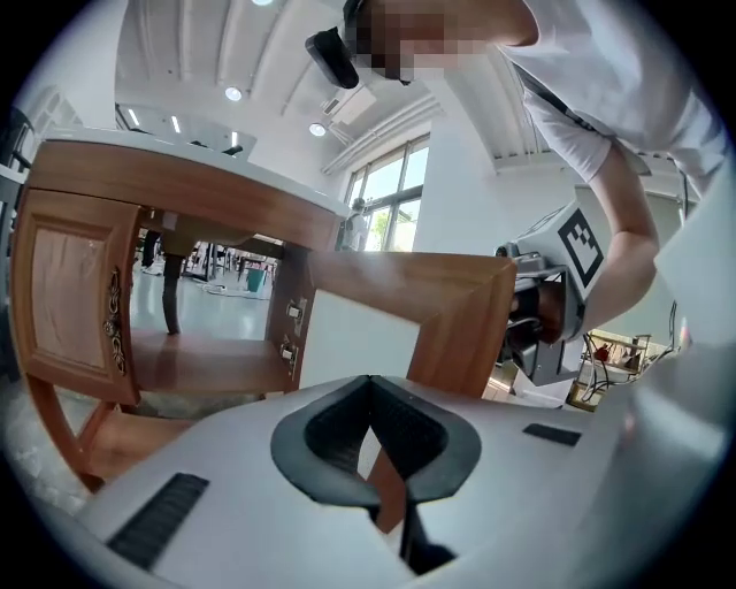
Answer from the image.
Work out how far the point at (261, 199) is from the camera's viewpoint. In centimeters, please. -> 21.9
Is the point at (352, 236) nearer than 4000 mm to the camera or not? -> Yes.
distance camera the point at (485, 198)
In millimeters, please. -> 2212
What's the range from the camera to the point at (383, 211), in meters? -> 4.626
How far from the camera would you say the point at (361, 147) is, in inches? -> 191.6
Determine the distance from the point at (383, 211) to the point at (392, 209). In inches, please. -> 19.9
